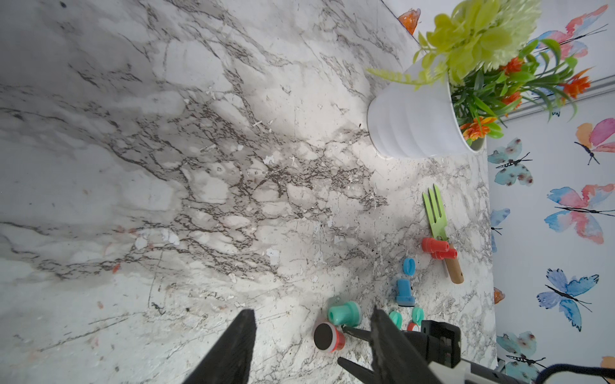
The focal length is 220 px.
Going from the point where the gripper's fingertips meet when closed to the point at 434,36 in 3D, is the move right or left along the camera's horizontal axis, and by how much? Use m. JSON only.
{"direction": "right", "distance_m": 0.092}

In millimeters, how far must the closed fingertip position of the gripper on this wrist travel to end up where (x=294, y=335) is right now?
152

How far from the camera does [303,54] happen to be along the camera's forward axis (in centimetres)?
25.3

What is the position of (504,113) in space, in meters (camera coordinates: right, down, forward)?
(0.204, -0.081, 0.225)

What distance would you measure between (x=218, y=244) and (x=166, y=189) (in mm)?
56

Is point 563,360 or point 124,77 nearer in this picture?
point 124,77

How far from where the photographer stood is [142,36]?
160 mm

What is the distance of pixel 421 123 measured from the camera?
0.248 meters

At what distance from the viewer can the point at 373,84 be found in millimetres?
336

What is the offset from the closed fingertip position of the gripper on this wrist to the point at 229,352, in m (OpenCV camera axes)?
(-0.026, -0.004, -0.027)

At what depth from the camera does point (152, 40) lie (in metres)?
0.163

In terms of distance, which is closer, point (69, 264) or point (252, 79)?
point (69, 264)

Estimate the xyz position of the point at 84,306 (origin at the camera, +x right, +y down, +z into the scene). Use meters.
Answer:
(-0.140, 0.064, 0.133)

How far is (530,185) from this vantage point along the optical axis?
0.664 metres

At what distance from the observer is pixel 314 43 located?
265mm

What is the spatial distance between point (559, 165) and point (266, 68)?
2.826 ft

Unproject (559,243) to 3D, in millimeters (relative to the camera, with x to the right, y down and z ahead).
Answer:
(702, 125, 605)

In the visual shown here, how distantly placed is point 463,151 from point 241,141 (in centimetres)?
24.7

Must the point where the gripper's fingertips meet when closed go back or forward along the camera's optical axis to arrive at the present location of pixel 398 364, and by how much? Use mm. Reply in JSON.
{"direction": "back", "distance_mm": 34}

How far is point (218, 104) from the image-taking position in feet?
0.623

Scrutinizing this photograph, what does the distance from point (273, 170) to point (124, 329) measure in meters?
0.158

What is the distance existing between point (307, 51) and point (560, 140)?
0.814m

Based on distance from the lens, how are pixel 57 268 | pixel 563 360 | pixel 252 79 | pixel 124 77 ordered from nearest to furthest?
pixel 57 268 < pixel 124 77 < pixel 252 79 < pixel 563 360

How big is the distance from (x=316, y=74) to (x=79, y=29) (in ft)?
0.668

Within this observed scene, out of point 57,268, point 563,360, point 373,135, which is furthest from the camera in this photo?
point 563,360

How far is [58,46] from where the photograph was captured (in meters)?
0.134
